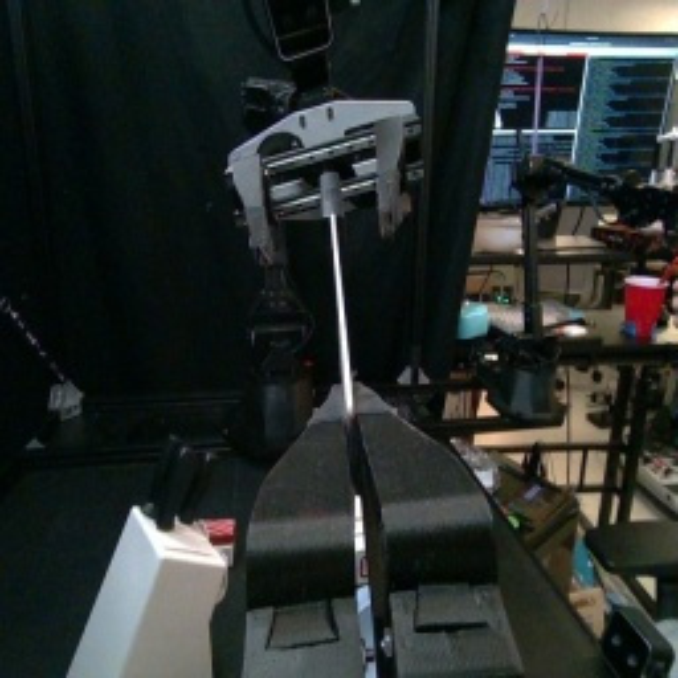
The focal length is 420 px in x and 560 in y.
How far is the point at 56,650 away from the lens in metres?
0.38

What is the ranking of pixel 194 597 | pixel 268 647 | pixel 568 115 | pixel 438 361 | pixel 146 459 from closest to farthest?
pixel 268 647 < pixel 194 597 < pixel 146 459 < pixel 438 361 < pixel 568 115

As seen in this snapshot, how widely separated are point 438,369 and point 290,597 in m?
0.84

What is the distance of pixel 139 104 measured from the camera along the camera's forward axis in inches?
28.05

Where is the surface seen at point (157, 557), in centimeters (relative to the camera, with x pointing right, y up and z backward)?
(-12.7, -11.2, -28.6)

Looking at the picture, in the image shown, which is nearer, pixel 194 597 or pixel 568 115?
pixel 194 597

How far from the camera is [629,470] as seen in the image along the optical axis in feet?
4.57

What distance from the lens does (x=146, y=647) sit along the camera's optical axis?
0.941 ft

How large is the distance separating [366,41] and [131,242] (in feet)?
1.64

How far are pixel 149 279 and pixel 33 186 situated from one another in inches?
8.12

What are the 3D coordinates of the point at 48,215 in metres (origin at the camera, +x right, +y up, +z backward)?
(-0.502, 0.164, -0.709)

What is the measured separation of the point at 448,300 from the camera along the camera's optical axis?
848 mm

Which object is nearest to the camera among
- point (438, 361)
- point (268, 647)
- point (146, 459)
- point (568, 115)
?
point (268, 647)

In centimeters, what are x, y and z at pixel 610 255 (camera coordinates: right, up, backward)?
(73.2, 17.6, -111.3)

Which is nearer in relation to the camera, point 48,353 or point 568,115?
point 48,353

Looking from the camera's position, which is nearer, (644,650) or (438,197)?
(644,650)

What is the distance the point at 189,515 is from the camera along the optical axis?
344 millimetres

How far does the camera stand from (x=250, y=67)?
725 millimetres

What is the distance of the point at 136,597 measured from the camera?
0.29m

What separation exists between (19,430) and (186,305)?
0.29 meters

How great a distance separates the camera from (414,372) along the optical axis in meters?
0.88

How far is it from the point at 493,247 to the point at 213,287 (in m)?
0.72

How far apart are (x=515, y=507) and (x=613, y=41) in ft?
3.99
